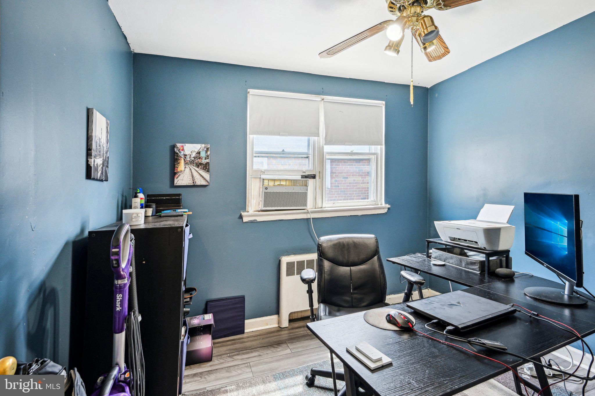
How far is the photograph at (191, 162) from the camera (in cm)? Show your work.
Endpoints: (191, 143), (191, 185)
Actual size ≈ 35.8 cm
Apparent size = 185 - 143 = 42 px
Focal length ≈ 260 px
Depth = focal length · actual size / apparent size = 260 · 35.8 / 42 = 221.6 cm
